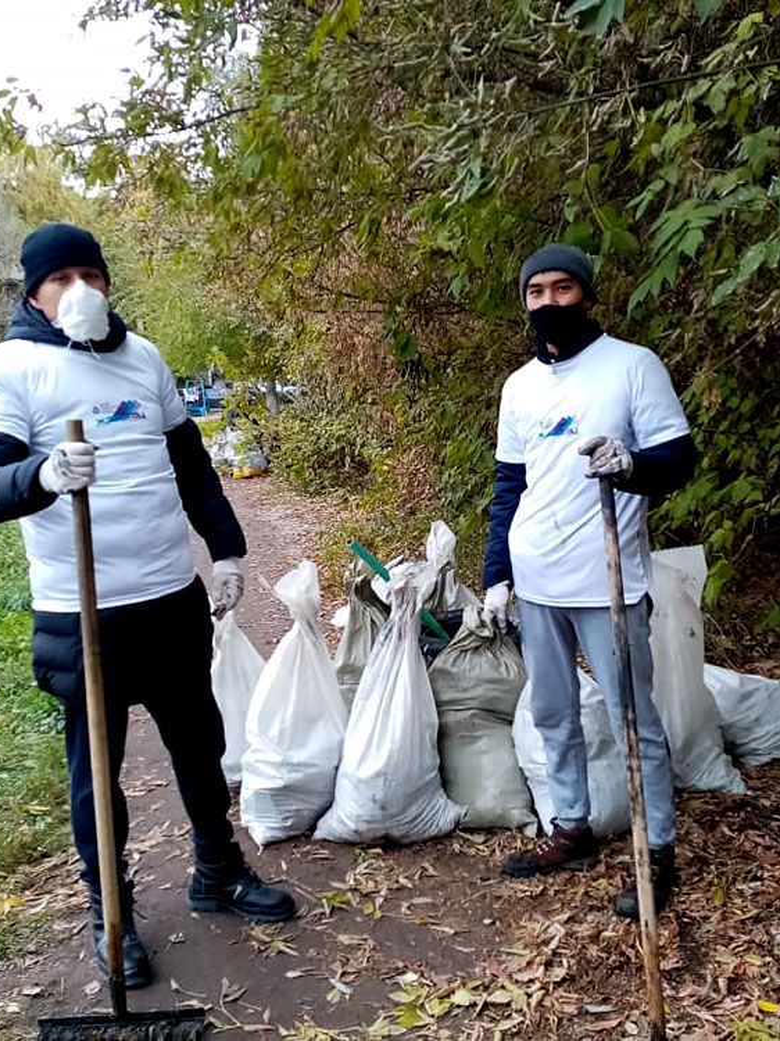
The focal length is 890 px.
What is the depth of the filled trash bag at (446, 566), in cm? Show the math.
Edges: (432, 521), (463, 610)
Physical size ≈ 37.4 cm
Size in pixels = √((463 − 432)² + (610 − 521)²) = 94 px
Depth = focal length × physical size ÷ size in pixels = 890 × 37.4 ÷ 94 = 354.1 cm
